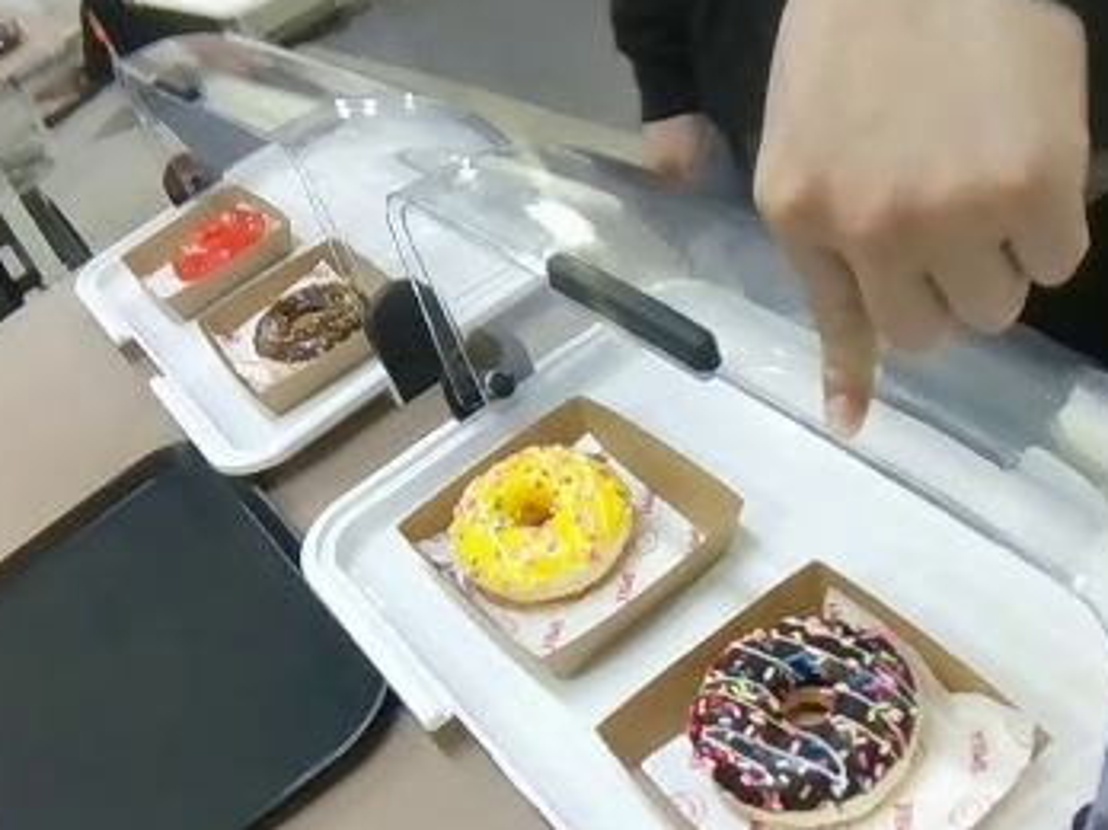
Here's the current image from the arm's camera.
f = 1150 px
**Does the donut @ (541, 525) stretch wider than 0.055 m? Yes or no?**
Yes.

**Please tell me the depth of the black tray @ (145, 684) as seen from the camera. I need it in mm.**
652 mm.

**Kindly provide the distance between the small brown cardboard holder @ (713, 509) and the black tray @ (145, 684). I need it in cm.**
34.2 cm.

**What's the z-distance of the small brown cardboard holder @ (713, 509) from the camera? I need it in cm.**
55.4 cm.

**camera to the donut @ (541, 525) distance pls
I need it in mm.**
576 mm.

